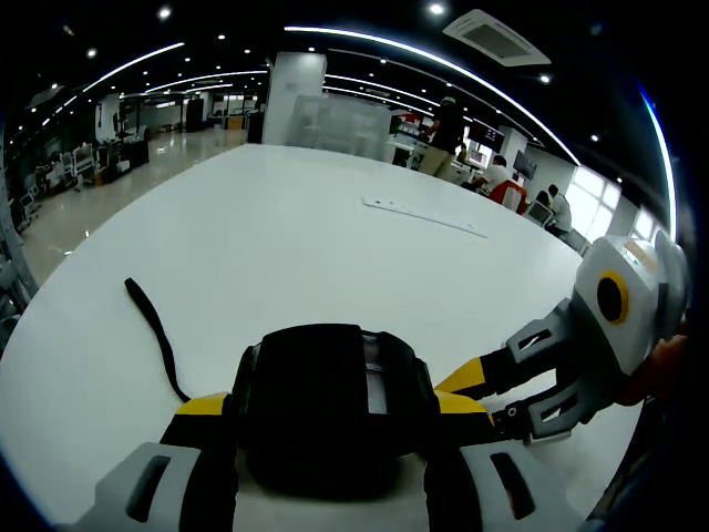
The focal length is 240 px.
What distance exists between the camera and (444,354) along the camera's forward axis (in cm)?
18.2

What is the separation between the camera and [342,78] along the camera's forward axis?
4017 millimetres

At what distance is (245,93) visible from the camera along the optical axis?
395.4cm

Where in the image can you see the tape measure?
[327, 392]

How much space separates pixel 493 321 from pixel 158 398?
1.046ft

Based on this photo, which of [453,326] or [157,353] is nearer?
[157,353]

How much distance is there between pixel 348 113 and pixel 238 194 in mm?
834

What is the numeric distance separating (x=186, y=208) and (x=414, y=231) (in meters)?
0.38

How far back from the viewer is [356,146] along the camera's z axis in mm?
974

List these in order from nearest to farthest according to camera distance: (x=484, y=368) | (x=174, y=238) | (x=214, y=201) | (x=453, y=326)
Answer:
(x=484, y=368) → (x=453, y=326) → (x=174, y=238) → (x=214, y=201)

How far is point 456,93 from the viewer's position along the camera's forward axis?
12.349 feet

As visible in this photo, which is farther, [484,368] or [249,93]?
[249,93]

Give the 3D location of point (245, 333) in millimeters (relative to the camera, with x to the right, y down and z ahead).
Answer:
(-77, 41, 169)

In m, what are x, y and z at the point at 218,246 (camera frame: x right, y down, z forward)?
(-0.148, -0.040, 0.247)

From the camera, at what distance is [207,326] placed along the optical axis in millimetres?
165

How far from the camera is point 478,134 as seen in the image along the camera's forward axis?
13.579 ft

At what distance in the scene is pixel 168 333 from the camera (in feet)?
0.49

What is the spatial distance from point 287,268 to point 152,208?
0.31 m
